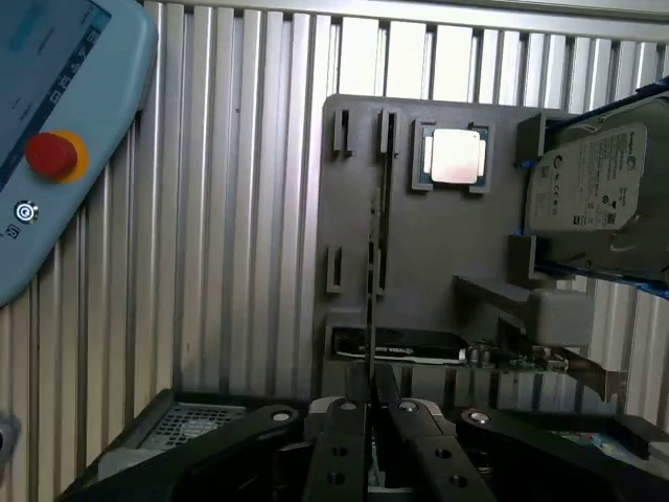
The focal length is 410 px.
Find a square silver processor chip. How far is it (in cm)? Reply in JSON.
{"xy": [456, 162], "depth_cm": 32.6}
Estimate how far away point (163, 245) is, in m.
0.341
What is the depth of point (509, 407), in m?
0.365
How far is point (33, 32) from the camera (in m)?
0.292
